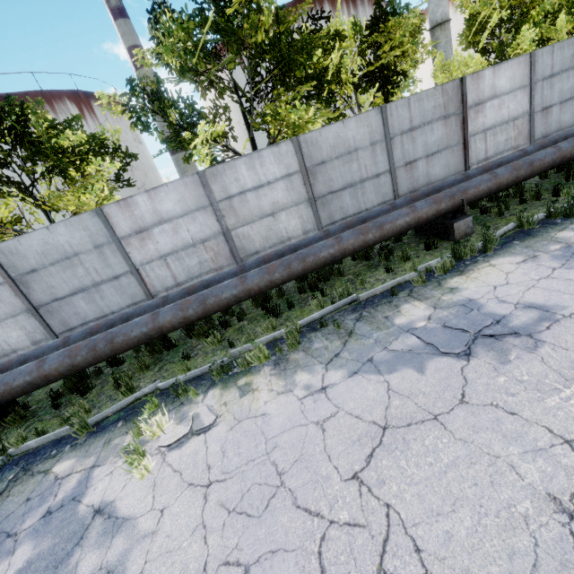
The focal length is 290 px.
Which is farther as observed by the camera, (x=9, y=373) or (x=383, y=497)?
(x=9, y=373)

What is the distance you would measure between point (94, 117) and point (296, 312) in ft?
270

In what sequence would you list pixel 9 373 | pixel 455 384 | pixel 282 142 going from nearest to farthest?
pixel 455 384 → pixel 9 373 → pixel 282 142

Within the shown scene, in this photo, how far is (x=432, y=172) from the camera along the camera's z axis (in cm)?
991

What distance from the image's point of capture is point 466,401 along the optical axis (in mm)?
3486

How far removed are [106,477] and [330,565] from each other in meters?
3.55

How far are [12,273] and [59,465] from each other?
5655 millimetres

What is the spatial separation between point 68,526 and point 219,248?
6755 mm

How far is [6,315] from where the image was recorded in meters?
7.93

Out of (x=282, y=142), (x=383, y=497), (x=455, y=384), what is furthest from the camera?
(x=282, y=142)

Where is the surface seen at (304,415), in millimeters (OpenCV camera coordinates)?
(249, 1834, 4090)

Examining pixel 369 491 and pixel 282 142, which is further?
pixel 282 142

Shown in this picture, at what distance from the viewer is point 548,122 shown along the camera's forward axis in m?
10.6

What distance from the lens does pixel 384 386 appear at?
4094 millimetres

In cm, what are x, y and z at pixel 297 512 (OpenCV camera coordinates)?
(11, 237, 301)

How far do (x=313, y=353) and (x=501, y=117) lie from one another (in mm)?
11057

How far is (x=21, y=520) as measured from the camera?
4.09m

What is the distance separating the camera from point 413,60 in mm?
11531

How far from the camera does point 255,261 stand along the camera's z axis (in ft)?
23.9

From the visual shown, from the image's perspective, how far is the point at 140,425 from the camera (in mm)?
4473

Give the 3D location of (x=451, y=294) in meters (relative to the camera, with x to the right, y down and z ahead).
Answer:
(3.15, 0.15, 5.49)

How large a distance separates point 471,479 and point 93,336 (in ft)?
22.3
